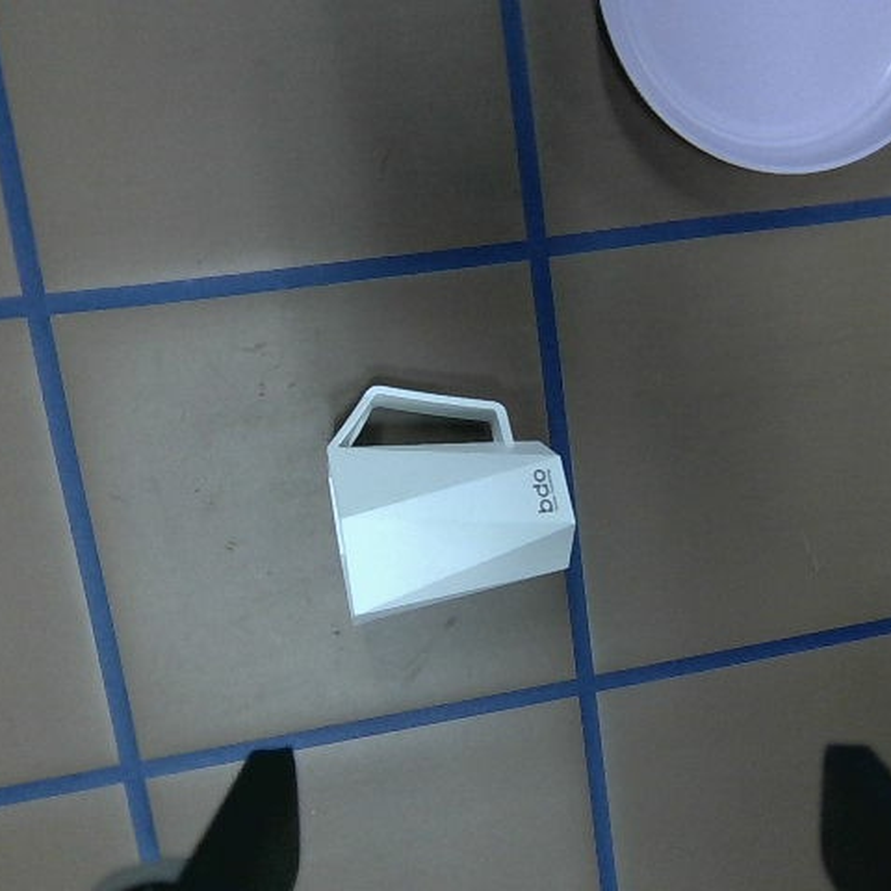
Along the line the hand is pointing, how far ahead of the fingertips does the plate located at (774, 84) lie? (in centimetres)
Answer:
Approx. 29.6 centimeters.
Need to align with the plate located at (774, 84): what's my horizontal and vertical correction? (in centimetres)
Answer:
Correction is 12.8 centimeters to the right and 21.2 centimeters up.
